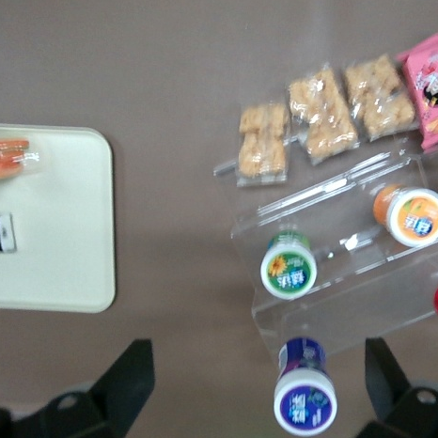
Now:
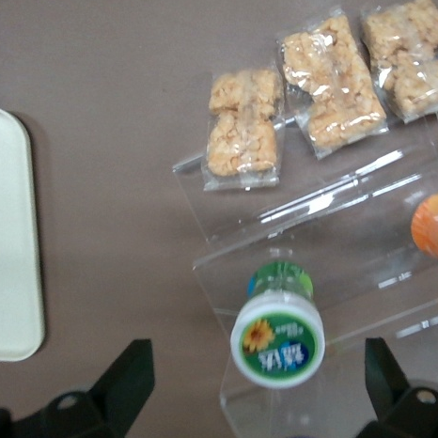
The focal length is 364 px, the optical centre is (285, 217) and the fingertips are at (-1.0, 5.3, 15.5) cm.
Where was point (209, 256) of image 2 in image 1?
[241, 228]
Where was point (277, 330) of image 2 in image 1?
[288, 262]
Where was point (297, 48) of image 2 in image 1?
[298, 91]
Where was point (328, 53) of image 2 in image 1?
[319, 95]
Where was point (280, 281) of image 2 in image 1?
[289, 238]
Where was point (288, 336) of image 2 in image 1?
[294, 266]
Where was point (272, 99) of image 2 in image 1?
[281, 125]
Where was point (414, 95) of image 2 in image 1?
[375, 123]
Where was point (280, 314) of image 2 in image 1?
[289, 252]
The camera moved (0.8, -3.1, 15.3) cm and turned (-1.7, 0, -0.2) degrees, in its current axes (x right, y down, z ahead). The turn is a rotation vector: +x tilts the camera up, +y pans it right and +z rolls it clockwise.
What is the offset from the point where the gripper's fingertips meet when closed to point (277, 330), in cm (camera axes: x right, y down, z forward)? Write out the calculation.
Same point in image 1: (288, 262)
Lens distortion: small
Without the rotation = (288, 262) rotated by (1.7, 0, 0.2) degrees = (288, 251)
Parallax in y = 251 − 330 = -79 px
Pixels from centre = 251 − 217 = 34 px
Depth = (focal length × move down − pixels from centre × move ahead) ÷ parallax = (364 × (-3.1) − 34 × 15.3) ÷ (-79) = (-1128.4 − 520.2) ÷ (-79) = -1648.6 ÷ (-79) = 20.9 cm
Right of the camera = (x − centre x) × depth ÷ focal length = (277 − 285) × 20.9 ÷ 364 = -0.5 cm
Down from the camera = (y − centre y) × depth ÷ focal length = (330 − 217) × 20.9 ÷ 364 = 6.5 cm
Offset = (right, down, depth) − fingertips = (-0.5, 6.5, 20.9) − (-1.0, 5.3, 15.5) = (0.5, 1.2, 5.4) cm
Between the fingers? no
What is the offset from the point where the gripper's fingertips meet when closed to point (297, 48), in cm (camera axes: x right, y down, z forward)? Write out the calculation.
Same point in image 1: (298, 91)
Lens distortion: small
Without the rotation = (298, 91) rotated by (1.7, 0, 0.2) degrees = (299, 79)
Parallax in y = 79 − 48 = 31 px
Pixels from centre = 79 − 217 = -138 px
Depth = (focal length × move down − pixels from centre × move ahead) ÷ parallax = (364 × (-3.1) − (-138) × 15.3) ÷ 31 = (-1128.4 − (-2111.4)) ÷ 31 = 983 ÷ 31 = 31.7 cm
Right of the camera = (x − centre x) × depth ÷ focal length = (297 − 285) × 31.7 ÷ 364 = 1.0 cm
Down from the camera = (y − centre y) × depth ÷ focal length = (48 − 217) × 31.7 ÷ 364 = -14.7 cm
Offset = (right, down, depth) − fingertips = (1.0, -14.7, 31.7) − (-1.0, 5.3, 15.5) = (2.0, -20.0, 16.2) cm
Between the fingers? no
